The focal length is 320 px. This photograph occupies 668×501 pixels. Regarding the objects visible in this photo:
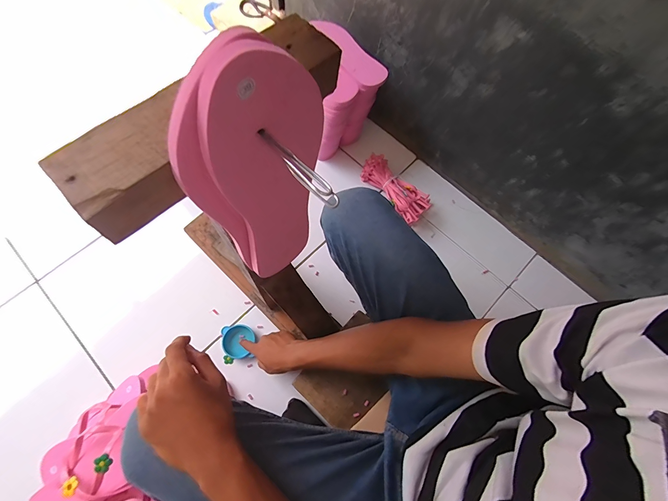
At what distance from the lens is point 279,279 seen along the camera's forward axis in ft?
1.668

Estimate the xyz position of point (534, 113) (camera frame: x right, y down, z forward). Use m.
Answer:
(0.365, -0.250, 0.596)

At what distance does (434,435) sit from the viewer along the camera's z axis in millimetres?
382

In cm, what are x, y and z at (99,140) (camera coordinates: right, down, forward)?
(-15.1, -7.1, 20.3)

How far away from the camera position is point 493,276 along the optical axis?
0.779 m

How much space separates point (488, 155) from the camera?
72.7 cm

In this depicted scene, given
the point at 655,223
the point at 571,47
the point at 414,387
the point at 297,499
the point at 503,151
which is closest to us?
the point at 297,499

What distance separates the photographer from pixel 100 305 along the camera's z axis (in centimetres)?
75.2

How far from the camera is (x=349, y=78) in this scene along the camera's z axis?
688 millimetres

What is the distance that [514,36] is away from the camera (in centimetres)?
56.2

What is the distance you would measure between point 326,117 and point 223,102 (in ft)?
1.891

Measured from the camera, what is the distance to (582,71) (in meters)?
0.513

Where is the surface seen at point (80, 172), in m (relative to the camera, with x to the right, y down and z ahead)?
(-0.156, -0.048, 0.194)

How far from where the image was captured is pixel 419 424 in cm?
44.1

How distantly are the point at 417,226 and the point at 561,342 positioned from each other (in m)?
0.579

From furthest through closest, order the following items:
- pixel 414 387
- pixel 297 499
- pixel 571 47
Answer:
pixel 571 47, pixel 414 387, pixel 297 499

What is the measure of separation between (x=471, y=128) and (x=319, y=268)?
0.463 meters

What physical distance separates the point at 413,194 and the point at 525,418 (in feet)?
1.929

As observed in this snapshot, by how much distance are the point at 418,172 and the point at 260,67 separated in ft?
2.542

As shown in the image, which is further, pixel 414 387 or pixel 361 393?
pixel 361 393

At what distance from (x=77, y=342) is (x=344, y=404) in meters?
0.596

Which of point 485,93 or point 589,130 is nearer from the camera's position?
point 589,130

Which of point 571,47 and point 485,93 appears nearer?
point 571,47
